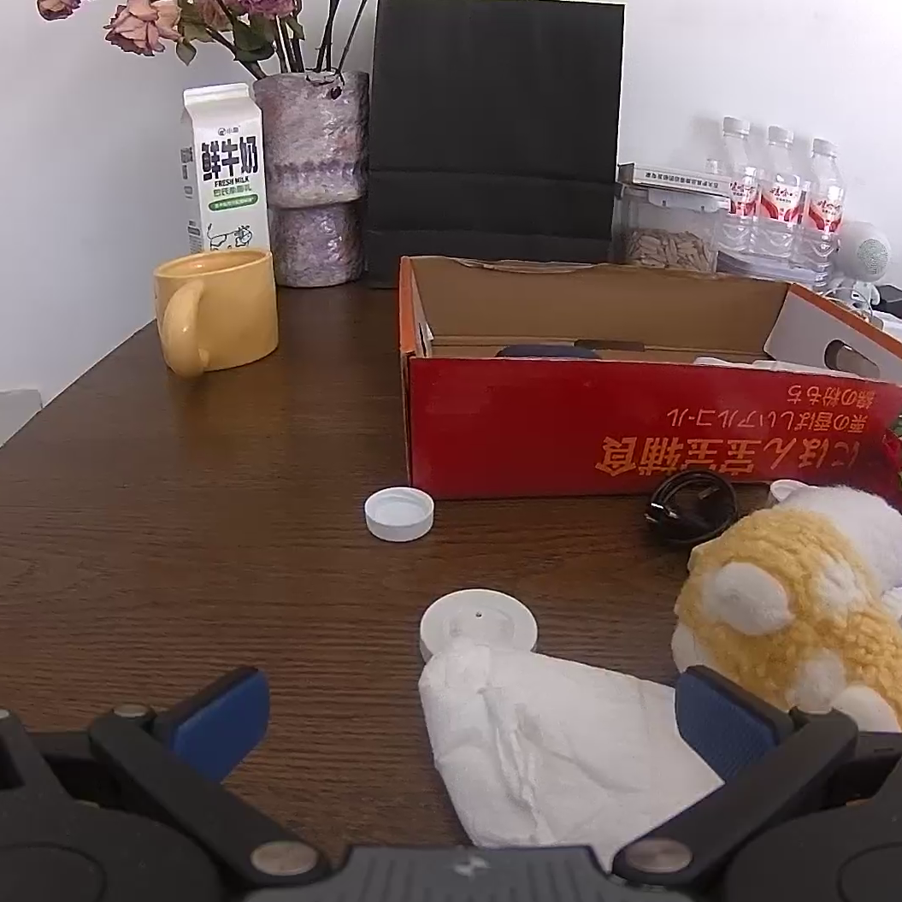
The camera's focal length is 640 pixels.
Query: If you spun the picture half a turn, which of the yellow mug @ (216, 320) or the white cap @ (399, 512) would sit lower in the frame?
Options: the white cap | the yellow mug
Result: the yellow mug
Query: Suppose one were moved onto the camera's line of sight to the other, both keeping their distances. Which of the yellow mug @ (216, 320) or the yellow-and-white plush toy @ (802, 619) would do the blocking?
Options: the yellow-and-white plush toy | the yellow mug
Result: the yellow-and-white plush toy
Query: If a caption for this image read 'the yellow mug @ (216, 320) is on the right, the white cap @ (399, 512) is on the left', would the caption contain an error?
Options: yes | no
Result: yes
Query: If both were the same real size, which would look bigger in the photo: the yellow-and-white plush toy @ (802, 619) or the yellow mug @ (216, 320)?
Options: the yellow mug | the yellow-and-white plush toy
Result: the yellow-and-white plush toy
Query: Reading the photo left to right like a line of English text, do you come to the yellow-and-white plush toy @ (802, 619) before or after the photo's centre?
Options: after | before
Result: after
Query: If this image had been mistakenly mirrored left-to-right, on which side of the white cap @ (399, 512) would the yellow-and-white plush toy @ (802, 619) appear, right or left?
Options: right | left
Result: left
